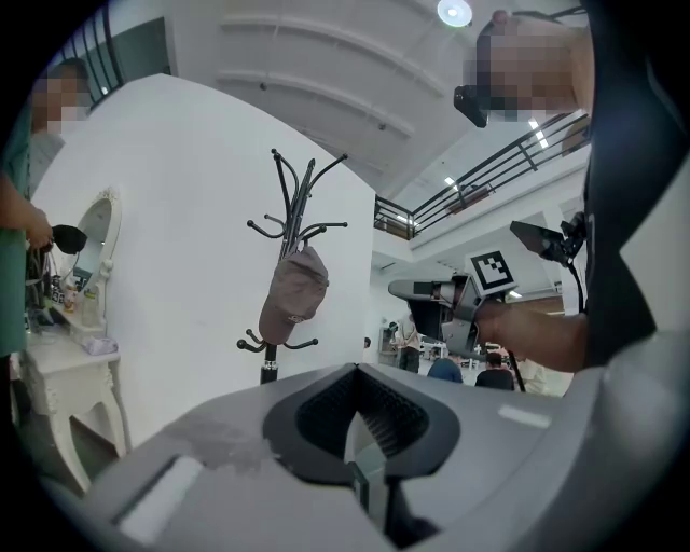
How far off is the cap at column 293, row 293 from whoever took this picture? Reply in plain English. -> 0.38 m.
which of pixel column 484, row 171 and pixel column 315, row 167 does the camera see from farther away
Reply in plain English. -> Pixel column 484, row 171 is the more distant one.
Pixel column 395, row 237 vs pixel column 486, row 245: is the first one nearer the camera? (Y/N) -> N.
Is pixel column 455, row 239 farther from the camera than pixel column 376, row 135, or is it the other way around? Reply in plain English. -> I think pixel column 376, row 135.
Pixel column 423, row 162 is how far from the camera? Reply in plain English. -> Its depth is about 3.41 m.
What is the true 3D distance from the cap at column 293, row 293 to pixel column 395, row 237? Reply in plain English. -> The distance is about 3.01 m.
